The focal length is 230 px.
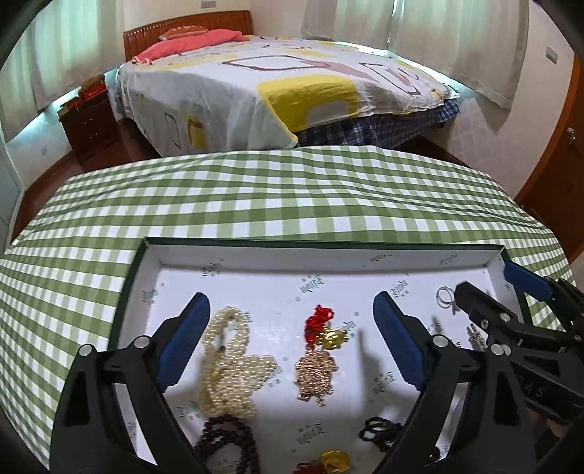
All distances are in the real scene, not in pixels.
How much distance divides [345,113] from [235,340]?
41.1 centimetres

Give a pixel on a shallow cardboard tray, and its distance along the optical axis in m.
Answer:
(329, 255), 0.155 m

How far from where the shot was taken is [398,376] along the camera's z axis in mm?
121

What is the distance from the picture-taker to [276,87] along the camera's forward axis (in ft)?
0.904

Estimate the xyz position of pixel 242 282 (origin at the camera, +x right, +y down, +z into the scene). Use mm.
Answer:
(-37, 35, 161)

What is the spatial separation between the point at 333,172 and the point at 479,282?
219mm

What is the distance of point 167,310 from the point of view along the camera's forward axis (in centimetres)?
14.2

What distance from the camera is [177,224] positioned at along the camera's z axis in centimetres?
19.3

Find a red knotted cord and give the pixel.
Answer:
(317, 322)

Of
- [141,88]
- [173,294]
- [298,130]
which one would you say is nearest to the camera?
[173,294]

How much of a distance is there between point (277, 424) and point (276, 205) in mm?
176

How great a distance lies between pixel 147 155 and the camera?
45.98 inches

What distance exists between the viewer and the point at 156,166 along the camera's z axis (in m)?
0.290

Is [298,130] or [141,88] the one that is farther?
[141,88]

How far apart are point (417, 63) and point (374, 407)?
165.0 cm

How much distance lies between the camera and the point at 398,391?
0.114m

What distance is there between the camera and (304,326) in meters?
0.144

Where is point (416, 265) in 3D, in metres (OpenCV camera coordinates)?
(0.104, 0.025, 0.167)
